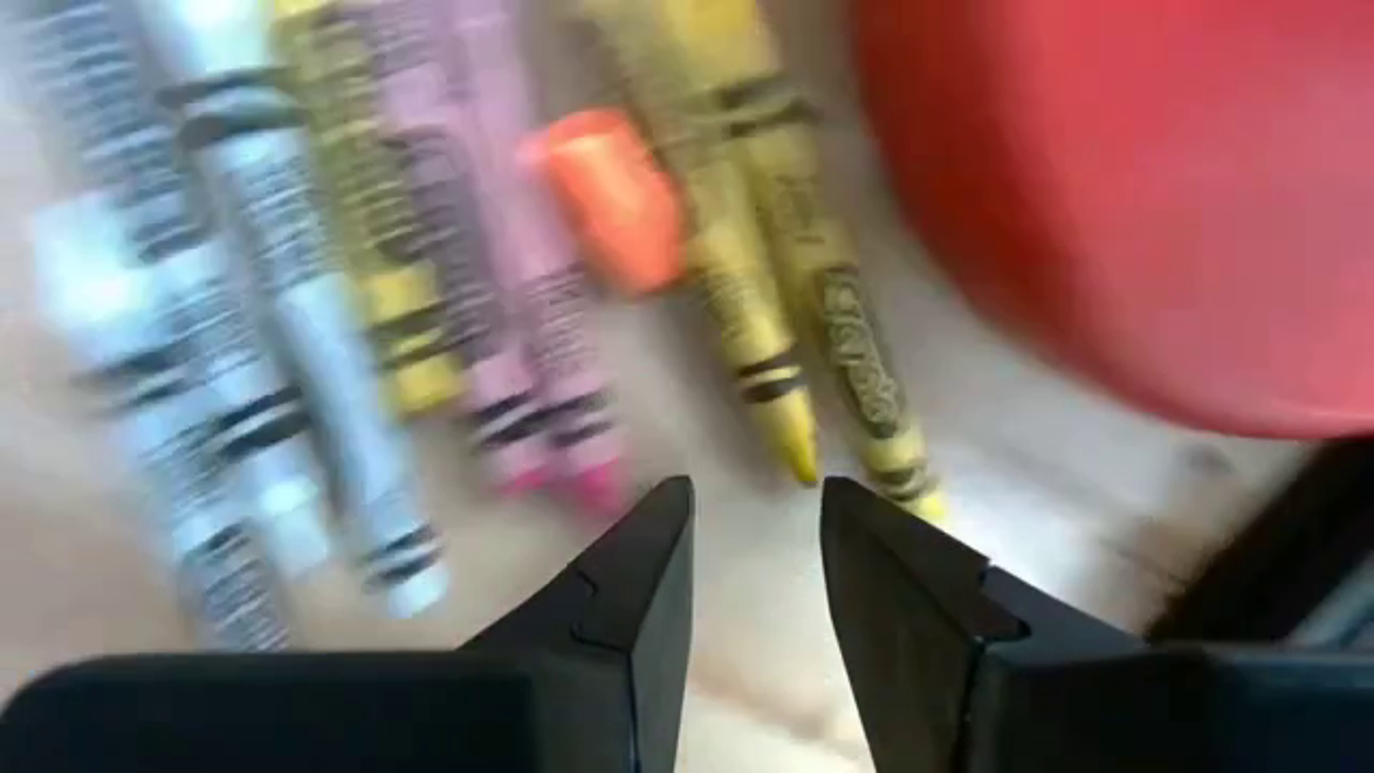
Operator: Can I get the width of the orange stub at (606,198) in cm?
Robot: Approx. 1.4 cm.
Operator: Need the orange stub at (606,198)'s length. Answer in cm.
Robot: Approx. 2.5 cm.
